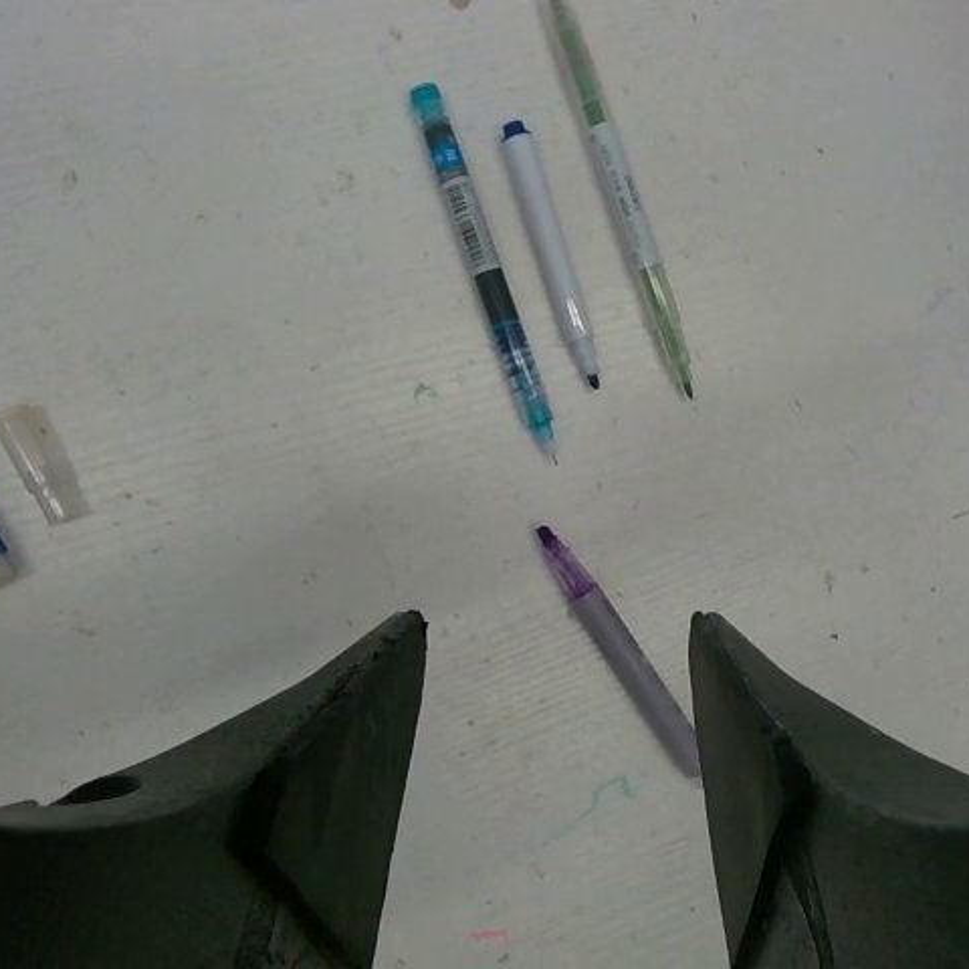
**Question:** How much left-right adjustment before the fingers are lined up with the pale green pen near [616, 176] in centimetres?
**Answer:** Right 1.3 cm

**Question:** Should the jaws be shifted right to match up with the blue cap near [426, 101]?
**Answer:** No

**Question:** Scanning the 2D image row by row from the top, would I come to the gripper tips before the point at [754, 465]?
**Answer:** No

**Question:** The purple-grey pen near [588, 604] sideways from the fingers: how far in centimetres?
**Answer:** Right 0.3 cm

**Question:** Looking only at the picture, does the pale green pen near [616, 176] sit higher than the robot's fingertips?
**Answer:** Yes

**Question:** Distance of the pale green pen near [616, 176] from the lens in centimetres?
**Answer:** 25.5 cm

